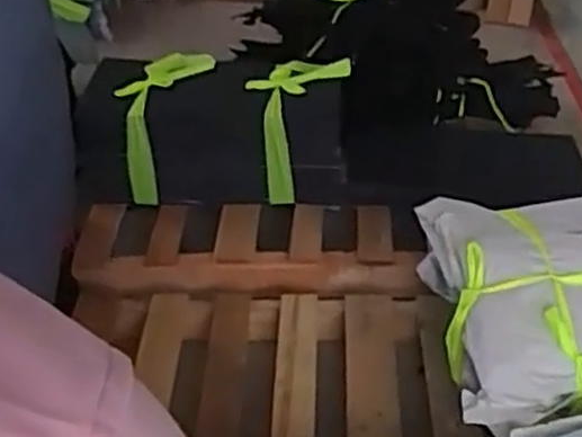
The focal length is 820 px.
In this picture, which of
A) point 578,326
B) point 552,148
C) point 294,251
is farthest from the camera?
point 552,148

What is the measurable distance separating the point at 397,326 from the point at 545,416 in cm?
44.5

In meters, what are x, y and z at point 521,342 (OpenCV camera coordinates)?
(0.358, 0.193, 1.242)

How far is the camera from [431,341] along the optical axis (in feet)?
5.146

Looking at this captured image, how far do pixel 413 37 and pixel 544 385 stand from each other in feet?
3.809

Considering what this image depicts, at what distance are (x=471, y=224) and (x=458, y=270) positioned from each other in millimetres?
104

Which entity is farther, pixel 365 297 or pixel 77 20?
pixel 77 20

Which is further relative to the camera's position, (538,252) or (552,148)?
(552,148)

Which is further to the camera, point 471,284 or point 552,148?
point 552,148

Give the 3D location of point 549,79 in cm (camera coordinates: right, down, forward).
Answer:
(73.2, -39.3, 228.5)

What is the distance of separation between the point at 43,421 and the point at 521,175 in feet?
6.822

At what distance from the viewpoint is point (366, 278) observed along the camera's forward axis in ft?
5.666

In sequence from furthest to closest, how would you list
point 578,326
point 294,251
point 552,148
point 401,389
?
point 552,148 > point 294,251 > point 401,389 > point 578,326

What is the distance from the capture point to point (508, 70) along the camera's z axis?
7.473ft

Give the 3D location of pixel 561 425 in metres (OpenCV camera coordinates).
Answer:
(0.411, 0.314, 1.209)

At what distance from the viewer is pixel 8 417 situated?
0.153 m

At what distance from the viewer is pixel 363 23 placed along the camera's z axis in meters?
2.160

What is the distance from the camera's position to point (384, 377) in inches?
61.89

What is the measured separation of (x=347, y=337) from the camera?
165.1 cm

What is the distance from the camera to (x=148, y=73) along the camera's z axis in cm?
188.0

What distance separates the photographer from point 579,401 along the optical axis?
4.056 feet

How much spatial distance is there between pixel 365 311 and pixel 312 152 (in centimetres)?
40.5

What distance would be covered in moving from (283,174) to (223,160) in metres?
0.138
